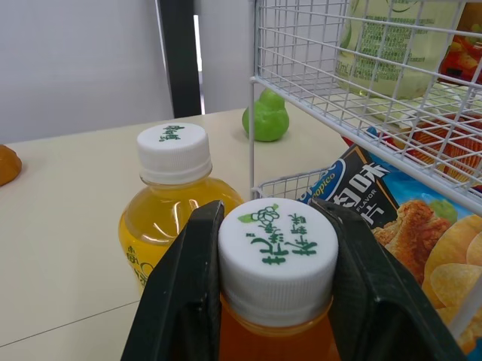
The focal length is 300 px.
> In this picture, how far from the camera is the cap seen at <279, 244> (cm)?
The depth is 7 cm.
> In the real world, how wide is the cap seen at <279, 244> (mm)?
Maybe 27 mm.
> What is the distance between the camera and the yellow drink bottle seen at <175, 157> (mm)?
It's roughly 111 mm from the lens.
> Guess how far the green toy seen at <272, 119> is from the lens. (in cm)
Approximately 44 cm.
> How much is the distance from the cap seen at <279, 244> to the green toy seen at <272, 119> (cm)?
Just about 39 cm.
